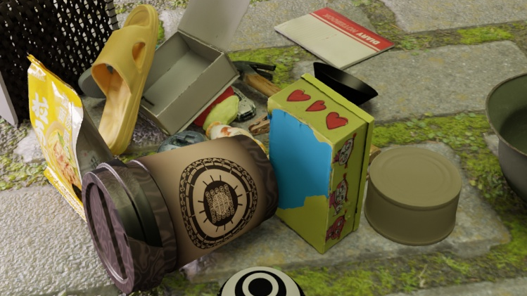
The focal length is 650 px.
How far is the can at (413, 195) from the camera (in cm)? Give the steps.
Edge pixels: (413, 146), (413, 245)
Real size across the line of sight ≈ 14.1 cm
Size in the image = 245 − 146 = 99 px
Distance from the camera = focal length × real size ÷ size in the image = 650 × 14.1 ÷ 99 = 92.6 cm
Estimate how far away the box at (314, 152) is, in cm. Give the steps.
Edge pixels: (316, 78), (321, 253)
Real size across the line of sight ≈ 23.3 cm
Size in the image = √((321 − 316)² + (253 − 78)²) = 175 px
Distance from the camera = focal length × real size ÷ size in the image = 650 × 23.3 ÷ 175 = 86.5 cm
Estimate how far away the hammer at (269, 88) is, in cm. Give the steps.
Edge pixels: (233, 61), (380, 152)
Real size across the line of sight ≈ 29.7 cm
Size in the image = √((380 − 233)² + (152 − 61)²) = 173 px
Distance from the camera = focal length × real size ÷ size in the image = 650 × 29.7 ÷ 173 = 111.6 cm
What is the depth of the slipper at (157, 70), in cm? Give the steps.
Edge pixels: (83, 92), (198, 42)
Real size across the line of sight ≈ 23.8 cm
Size in the image = √((198 − 83)² + (92 − 42)²) = 125 px
Distance from the camera = focal length × real size ÷ size in the image = 650 × 23.8 ÷ 125 = 123.8 cm
